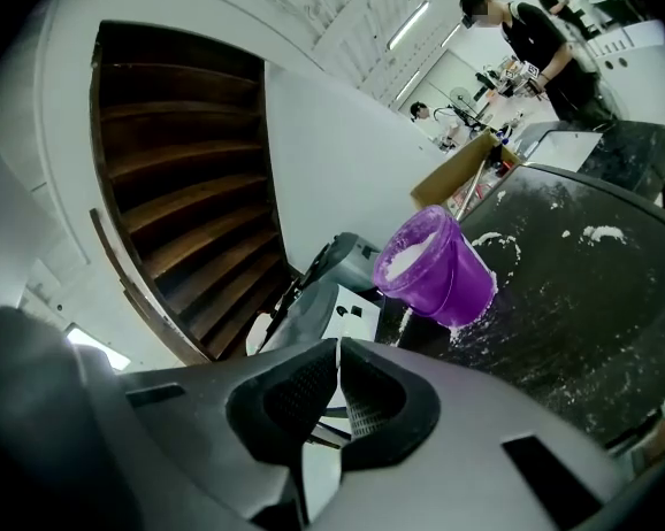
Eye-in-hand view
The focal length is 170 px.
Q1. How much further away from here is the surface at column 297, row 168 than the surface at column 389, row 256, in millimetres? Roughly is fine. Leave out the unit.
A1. 1037

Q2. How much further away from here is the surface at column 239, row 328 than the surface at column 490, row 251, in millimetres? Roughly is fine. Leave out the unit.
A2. 1174

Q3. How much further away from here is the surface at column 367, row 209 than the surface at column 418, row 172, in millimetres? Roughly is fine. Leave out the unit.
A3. 281

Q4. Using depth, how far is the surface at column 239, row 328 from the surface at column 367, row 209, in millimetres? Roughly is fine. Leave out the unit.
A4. 1565

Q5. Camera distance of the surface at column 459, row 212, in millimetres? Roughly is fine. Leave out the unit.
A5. 622

